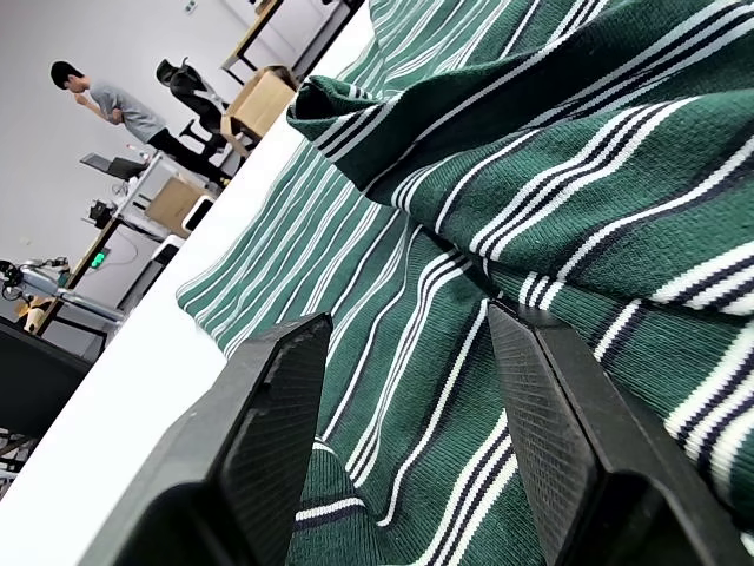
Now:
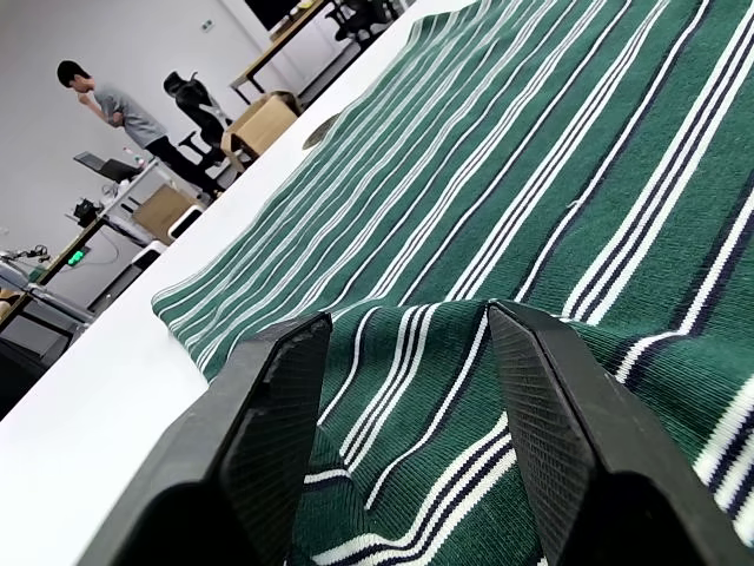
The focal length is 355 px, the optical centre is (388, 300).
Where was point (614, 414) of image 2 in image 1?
on the gripper
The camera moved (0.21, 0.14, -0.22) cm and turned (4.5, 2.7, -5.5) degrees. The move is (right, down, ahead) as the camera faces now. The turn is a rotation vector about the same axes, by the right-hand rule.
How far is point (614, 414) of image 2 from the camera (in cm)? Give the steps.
Match in image 1: it moves with the camera, so can't triangulate
Depth ≈ 5.7 cm
